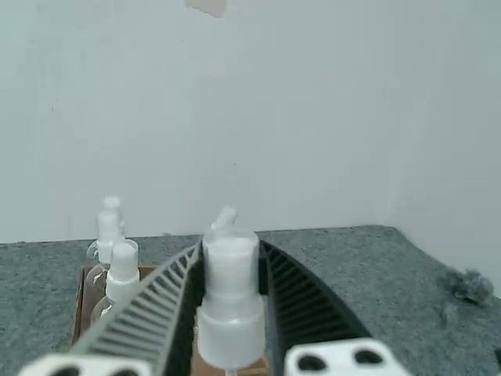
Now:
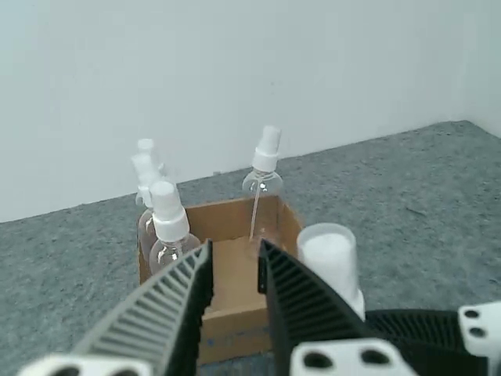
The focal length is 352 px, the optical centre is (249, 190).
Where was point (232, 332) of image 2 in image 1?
out of view
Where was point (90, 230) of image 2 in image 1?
[25, 271]
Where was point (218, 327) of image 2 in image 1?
out of view
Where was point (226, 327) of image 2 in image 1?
out of view
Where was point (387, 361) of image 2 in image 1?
on the gripper
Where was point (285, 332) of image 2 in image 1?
on the gripper
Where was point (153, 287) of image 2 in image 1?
on the gripper
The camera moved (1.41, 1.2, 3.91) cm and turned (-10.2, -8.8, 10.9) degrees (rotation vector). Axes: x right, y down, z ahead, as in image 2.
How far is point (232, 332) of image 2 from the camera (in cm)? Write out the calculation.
In image 1: out of view, so can't triangulate
Depth ≈ 31.4 cm
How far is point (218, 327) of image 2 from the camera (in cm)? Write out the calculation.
In image 1: out of view, so can't triangulate
Depth ≈ 30.6 cm
